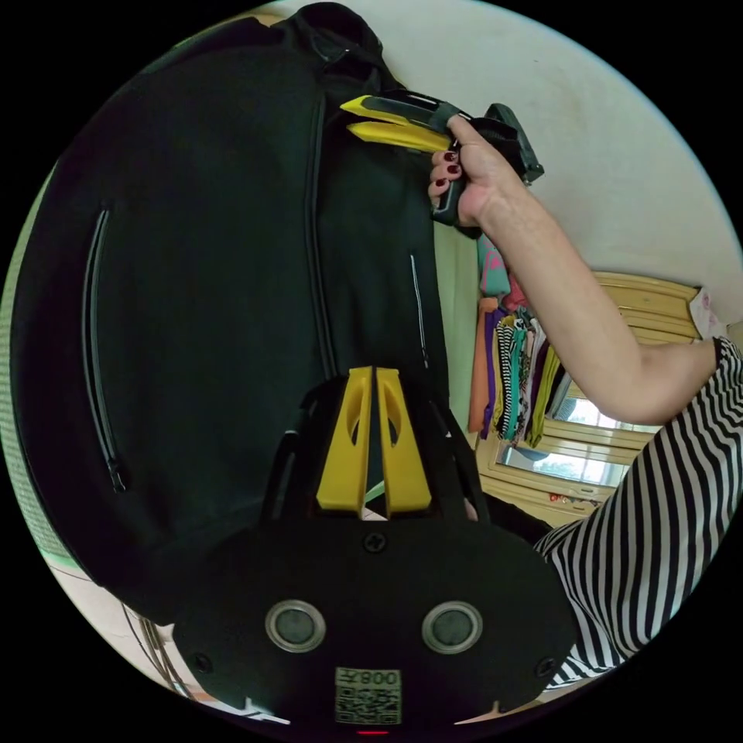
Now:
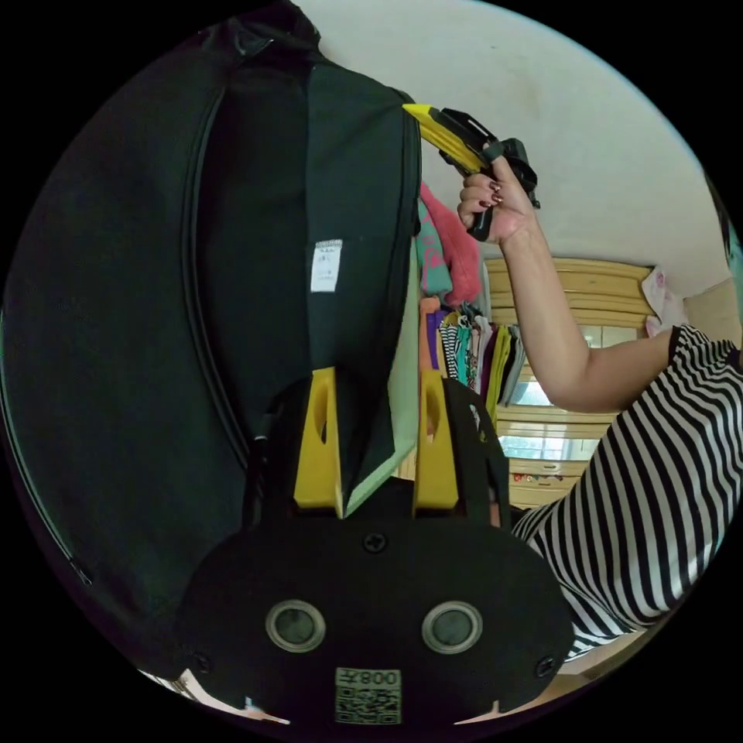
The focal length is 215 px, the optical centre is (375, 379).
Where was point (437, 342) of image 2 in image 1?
[493, 341]
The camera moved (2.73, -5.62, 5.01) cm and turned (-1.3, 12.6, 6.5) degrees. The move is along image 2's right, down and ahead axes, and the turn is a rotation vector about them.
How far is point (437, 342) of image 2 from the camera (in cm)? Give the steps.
In image 1: (493, 341)
Lens distortion: too large to triangulate
Estimated depth ~ 56.9 cm
